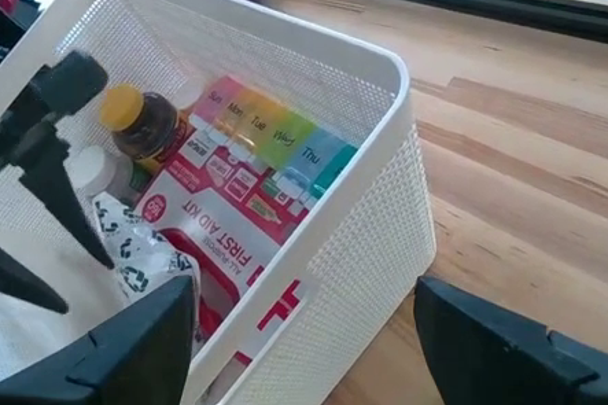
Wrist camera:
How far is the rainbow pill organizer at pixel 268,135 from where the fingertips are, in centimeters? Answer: I estimate 26.8 centimeters.
